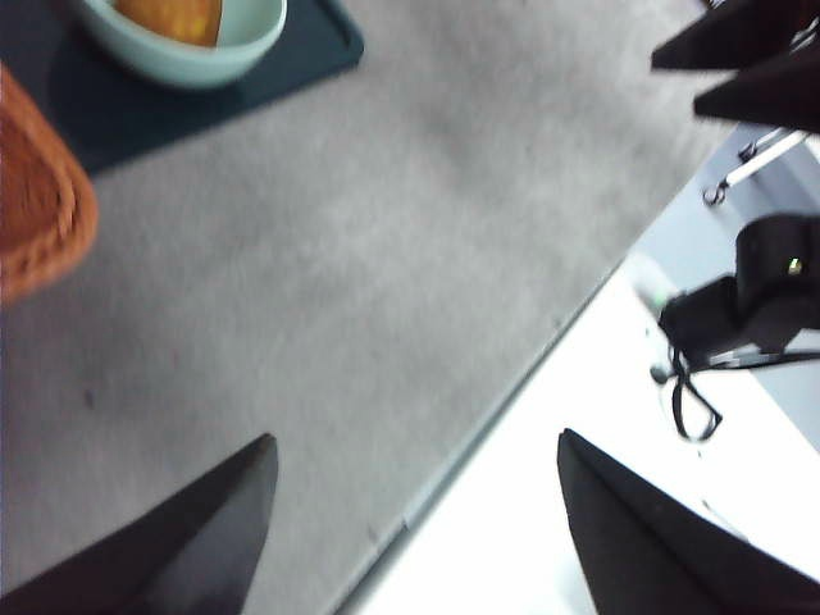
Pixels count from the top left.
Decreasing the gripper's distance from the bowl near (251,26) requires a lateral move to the left.
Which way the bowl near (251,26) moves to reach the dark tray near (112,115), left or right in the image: left.
